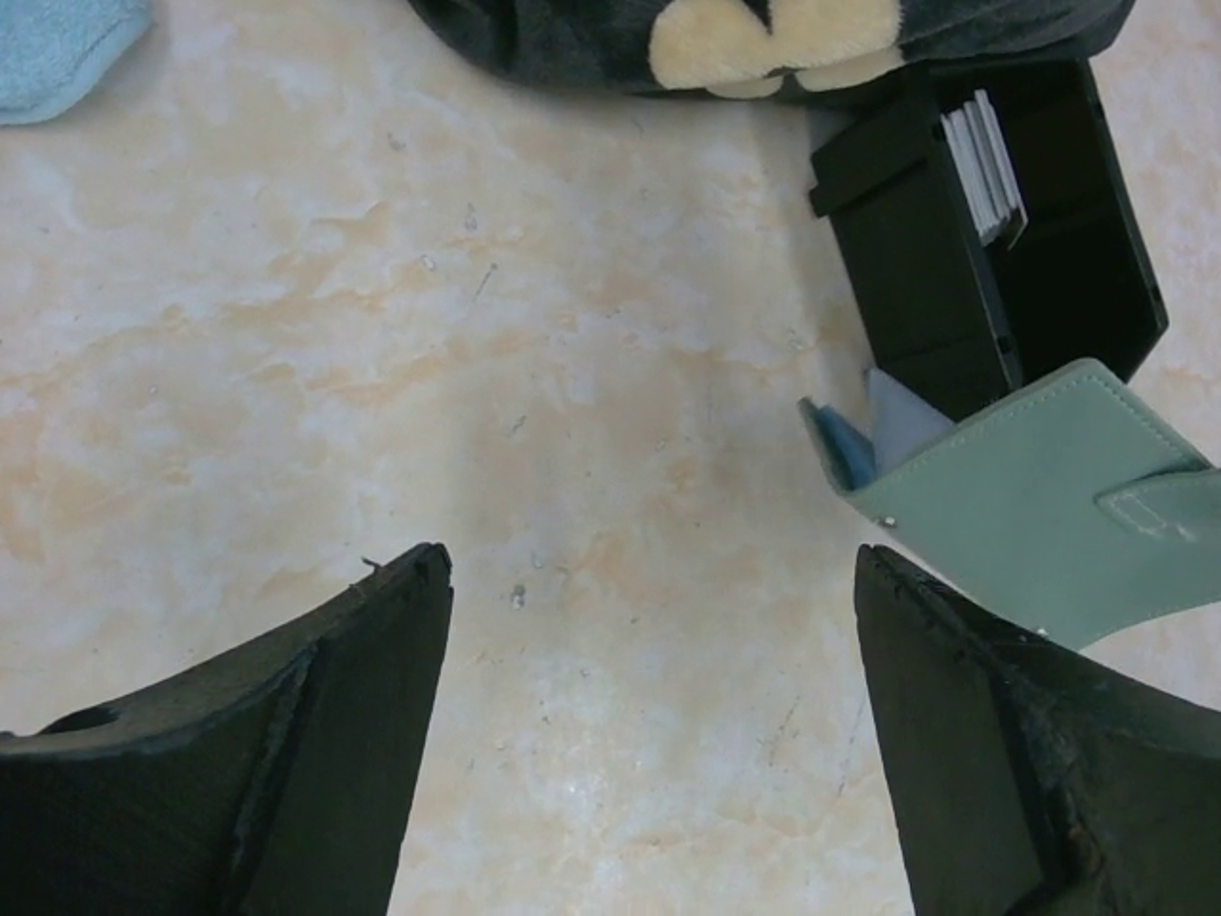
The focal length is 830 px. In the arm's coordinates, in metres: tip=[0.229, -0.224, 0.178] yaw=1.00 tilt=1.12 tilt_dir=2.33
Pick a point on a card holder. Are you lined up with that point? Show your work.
Card holder: at (1050, 506)
Going straight down, the gripper lands at: (444, 590)
Gap right in the picture: about 0.138 m
Gap up in the picture: about 0.022 m
Picture right, in the arm's axes = (cos(yaw), sin(yaw)) = (cos(1.00), sin(1.00)) = (0.540, 0.841)
Picture up, in the arm's axes = (-sin(yaw), cos(yaw)) = (-0.841, 0.540)
Move = gap right * picture right + gap up * picture up = 0.138 * (0.540, 0.841) + 0.022 * (-0.841, 0.540) = (0.056, 0.128) m
Target = tip + move = (0.229, -0.224) + (0.056, 0.128) = (0.285, -0.096) m
Length of the move = sqrt(0.056^2 + 0.128^2) = 0.140 m
Lined up (within 0.02 m)? 0.140 >= 0.02, so no
